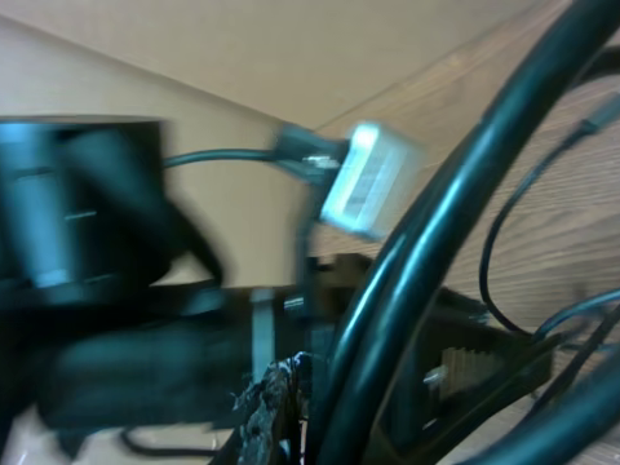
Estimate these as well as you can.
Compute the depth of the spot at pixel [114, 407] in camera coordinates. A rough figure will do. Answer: 6 inches
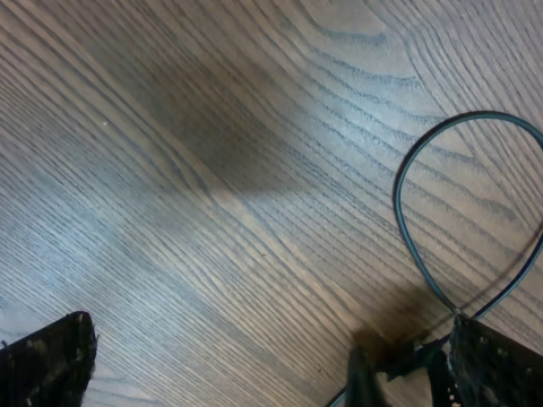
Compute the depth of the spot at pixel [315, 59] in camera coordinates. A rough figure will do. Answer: 8 inches
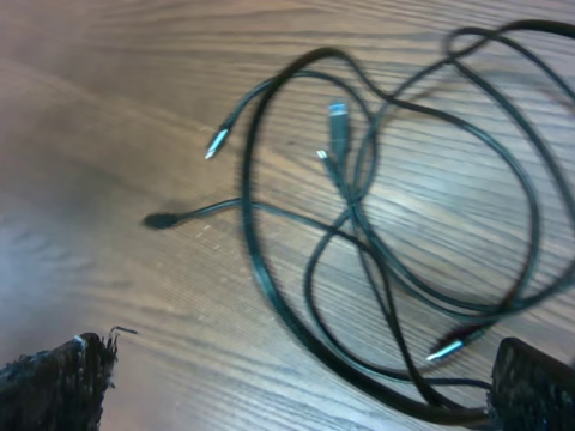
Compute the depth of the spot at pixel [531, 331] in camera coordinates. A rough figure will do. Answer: 10 inches
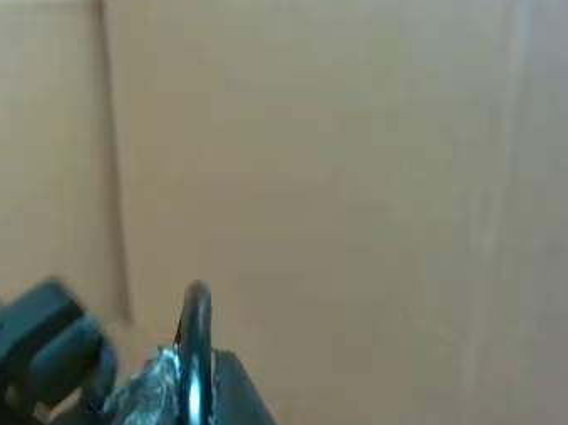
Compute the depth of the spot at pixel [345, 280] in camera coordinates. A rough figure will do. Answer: 29 inches
